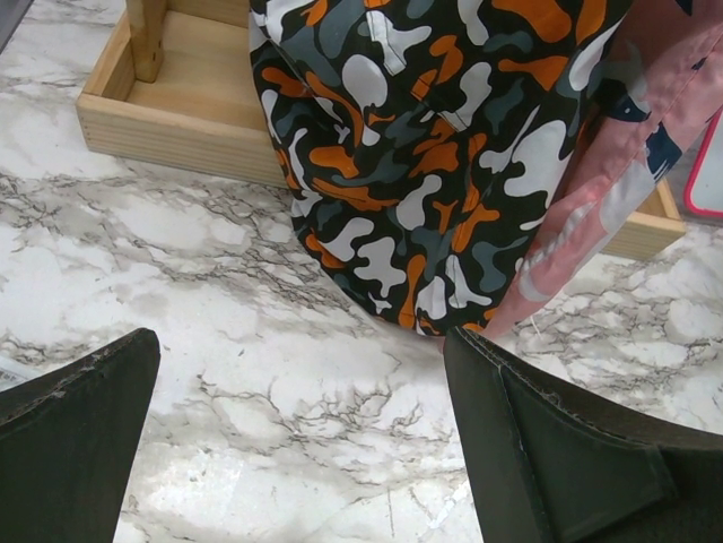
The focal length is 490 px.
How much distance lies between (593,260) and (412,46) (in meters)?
0.371

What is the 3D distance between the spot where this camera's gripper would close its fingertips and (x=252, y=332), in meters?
0.243

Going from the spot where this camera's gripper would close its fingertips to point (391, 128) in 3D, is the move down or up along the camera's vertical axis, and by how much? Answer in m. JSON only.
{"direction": "up", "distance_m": 0.098}

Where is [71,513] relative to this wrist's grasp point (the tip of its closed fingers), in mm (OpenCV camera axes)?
(-40, 27, -57)

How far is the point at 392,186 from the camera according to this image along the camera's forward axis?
1.129 ft

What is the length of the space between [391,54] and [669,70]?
0.122 m

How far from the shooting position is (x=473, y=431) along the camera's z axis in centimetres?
12.5

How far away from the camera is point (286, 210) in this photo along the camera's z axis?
44.6 centimetres

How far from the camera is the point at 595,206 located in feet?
0.848

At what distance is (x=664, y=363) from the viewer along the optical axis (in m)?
0.473

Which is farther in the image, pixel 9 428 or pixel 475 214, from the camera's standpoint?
pixel 475 214

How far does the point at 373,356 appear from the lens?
0.397 m

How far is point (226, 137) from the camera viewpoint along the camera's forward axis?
1.342 ft

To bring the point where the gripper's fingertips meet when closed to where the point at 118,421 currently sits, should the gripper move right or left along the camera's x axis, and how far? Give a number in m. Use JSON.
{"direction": "left", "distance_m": 0.041}

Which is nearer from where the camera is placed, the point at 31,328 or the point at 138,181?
the point at 31,328

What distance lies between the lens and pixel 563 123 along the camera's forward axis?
24.7cm

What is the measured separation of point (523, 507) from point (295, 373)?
0.956 ft

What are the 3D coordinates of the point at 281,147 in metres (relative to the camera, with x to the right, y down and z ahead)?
(-0.060, -0.093, 0.365)

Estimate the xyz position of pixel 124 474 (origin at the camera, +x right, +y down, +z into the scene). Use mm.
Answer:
(-60, 51, 118)

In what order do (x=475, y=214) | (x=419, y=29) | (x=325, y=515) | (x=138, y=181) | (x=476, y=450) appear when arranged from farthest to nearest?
(x=138, y=181)
(x=325, y=515)
(x=475, y=214)
(x=419, y=29)
(x=476, y=450)

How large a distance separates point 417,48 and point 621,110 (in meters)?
0.102

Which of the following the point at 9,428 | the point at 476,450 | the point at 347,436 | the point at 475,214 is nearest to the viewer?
the point at 9,428

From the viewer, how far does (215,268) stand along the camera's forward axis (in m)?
0.398

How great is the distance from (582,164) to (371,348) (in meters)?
0.210

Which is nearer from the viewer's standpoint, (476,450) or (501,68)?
(476,450)

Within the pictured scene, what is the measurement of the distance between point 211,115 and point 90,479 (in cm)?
43.4

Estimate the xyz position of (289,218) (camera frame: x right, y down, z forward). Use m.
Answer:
(-0.066, -0.048, 0.443)
